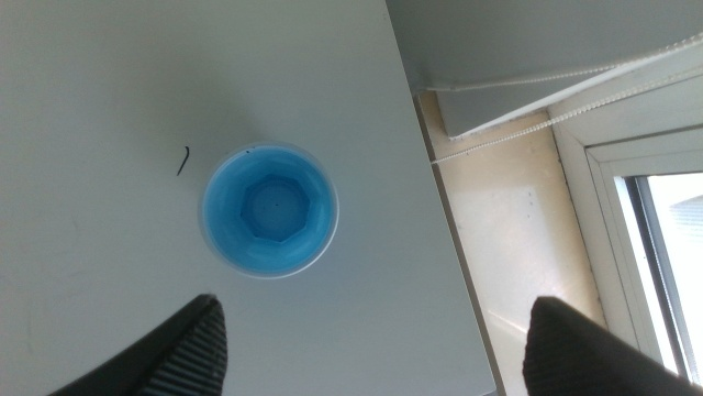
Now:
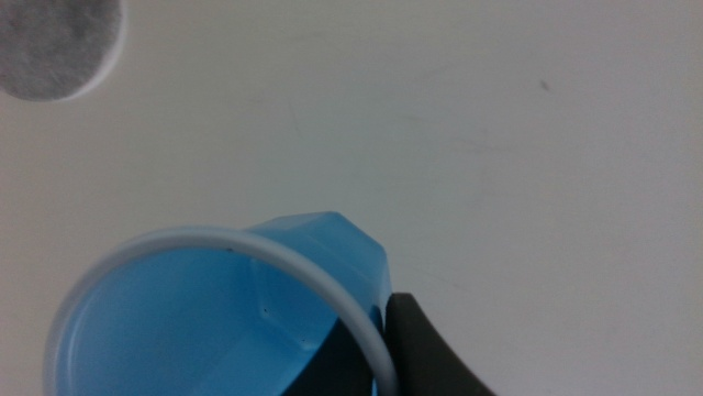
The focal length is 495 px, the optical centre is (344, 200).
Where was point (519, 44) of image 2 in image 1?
out of view
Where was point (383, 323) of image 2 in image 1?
on the gripper
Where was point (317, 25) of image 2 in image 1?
out of view
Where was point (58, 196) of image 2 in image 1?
out of view
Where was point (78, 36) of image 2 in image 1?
out of view
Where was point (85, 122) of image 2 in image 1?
out of view
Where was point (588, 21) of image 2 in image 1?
out of view
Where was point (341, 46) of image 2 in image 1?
out of view
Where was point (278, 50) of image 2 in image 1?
out of view
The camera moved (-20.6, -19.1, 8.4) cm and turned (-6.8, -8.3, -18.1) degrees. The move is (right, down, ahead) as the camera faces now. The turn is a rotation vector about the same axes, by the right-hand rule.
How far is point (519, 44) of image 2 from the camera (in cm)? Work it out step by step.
In image 1: out of view, so can't triangulate
Estimated depth ≈ 24.1 cm
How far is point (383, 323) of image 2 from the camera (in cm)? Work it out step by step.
In image 1: it moves with the camera, so can't triangulate
Estimated depth ≈ 11.1 cm
